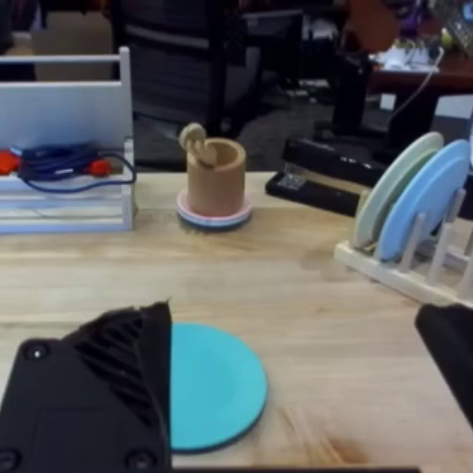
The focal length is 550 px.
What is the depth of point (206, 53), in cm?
178.8
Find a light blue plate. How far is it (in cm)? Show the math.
Position in the image: (431, 189)
Opposite edges: (384, 260), (466, 143)
Span in pixels = √((466 - 384)² + (260 - 143)²) = 143 px
True span ≈ 11.1 cm
Depth = focal length · true span / span in pixels = 550 · 11.1 / 143 = 42.7 cm
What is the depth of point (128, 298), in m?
0.471
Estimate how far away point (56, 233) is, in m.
0.555
